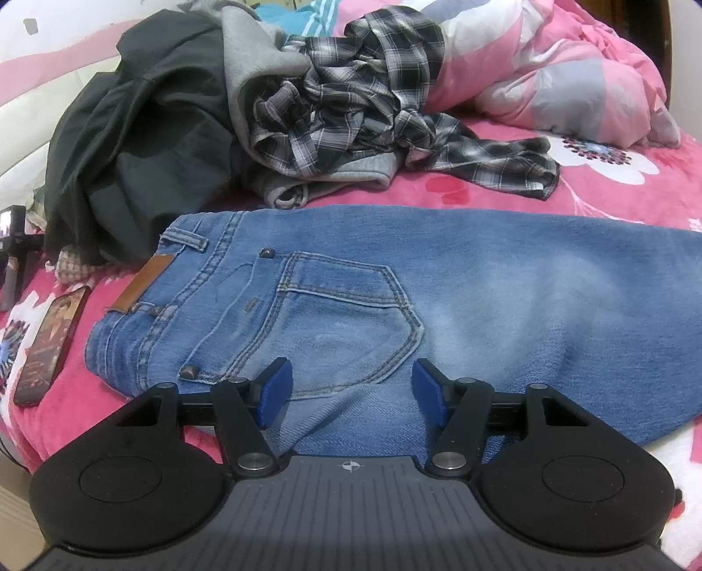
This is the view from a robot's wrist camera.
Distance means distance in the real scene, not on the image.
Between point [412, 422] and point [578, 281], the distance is 0.130 metres.
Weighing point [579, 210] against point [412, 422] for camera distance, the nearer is point [412, 422].
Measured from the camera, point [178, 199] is 0.280 metres away.
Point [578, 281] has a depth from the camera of 0.164 metres.
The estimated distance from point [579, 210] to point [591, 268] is 0.142 metres.
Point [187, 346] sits 0.166 metres from the camera.
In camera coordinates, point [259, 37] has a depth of 0.300 metres.
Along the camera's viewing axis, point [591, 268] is 0.176 metres out.
